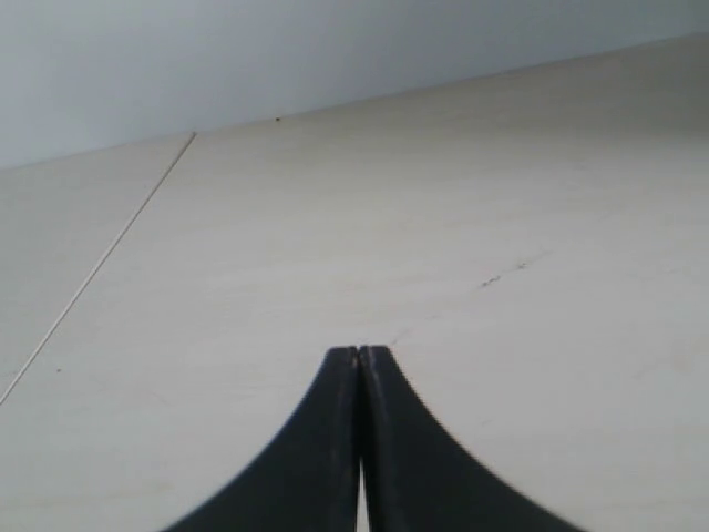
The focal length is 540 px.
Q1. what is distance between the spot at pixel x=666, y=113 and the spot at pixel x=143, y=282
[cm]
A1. roughly 48.4 cm

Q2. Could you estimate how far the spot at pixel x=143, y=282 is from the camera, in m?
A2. roughly 0.482 m

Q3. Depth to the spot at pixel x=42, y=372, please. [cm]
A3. roughly 41.8 cm

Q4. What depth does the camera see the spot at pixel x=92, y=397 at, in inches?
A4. roughly 15.1 in

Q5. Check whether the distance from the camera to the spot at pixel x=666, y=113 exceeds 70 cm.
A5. no

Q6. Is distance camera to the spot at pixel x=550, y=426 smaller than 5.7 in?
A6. no

